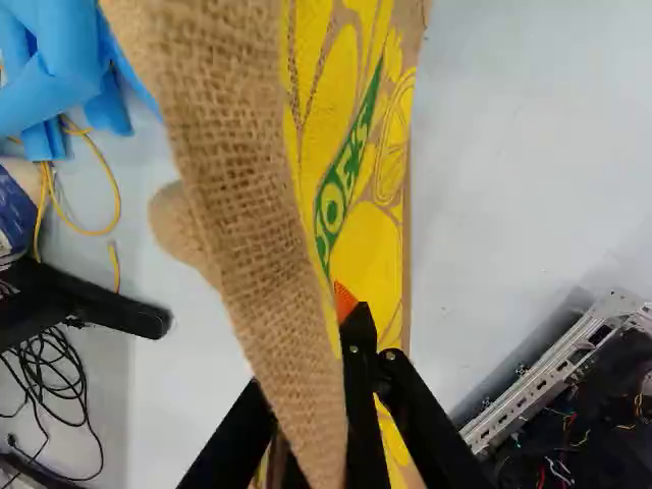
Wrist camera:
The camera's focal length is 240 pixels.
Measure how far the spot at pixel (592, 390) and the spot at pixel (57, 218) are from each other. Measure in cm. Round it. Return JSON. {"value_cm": 108}
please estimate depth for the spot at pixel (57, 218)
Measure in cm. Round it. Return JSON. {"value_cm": 51}
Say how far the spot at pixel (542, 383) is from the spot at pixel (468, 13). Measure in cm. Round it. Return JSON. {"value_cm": 64}
